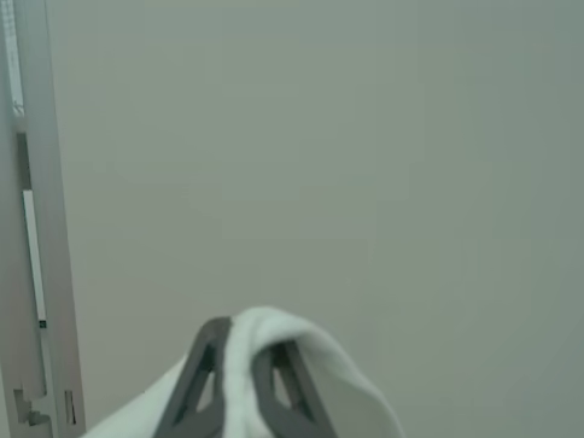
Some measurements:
The distance between the lens and point (532, 22) is 51.1 cm.
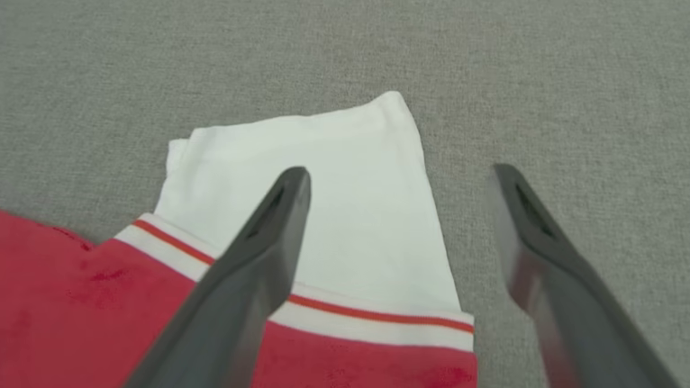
The distance between the lens and point (208, 325) is 7.2 cm.
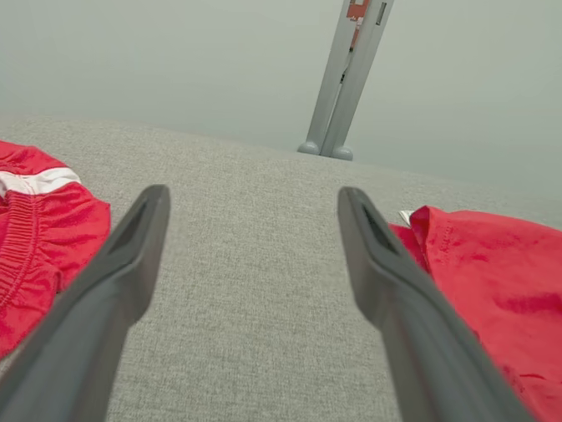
The distance between the lens and point (141, 121) is 70.7 cm.
